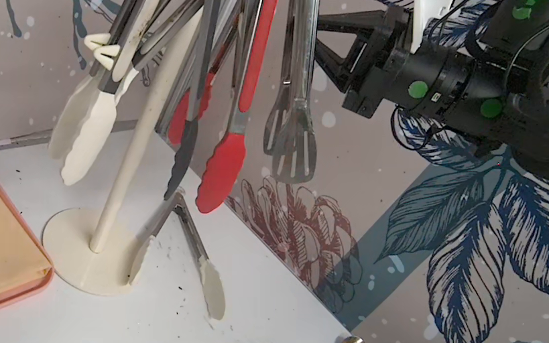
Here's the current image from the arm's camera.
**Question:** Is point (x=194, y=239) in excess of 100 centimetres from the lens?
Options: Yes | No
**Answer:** No

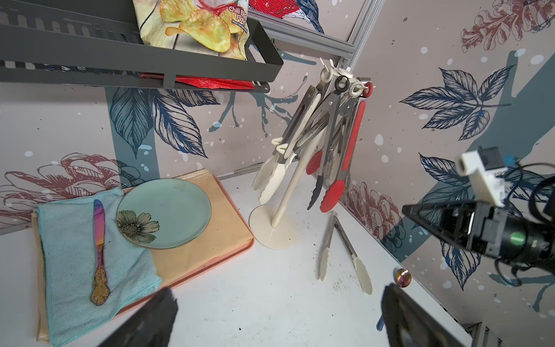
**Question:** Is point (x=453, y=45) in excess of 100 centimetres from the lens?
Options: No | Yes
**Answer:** No

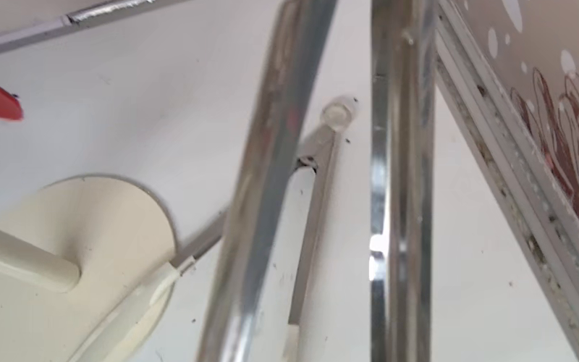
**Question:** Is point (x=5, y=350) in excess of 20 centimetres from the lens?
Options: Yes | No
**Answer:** Yes

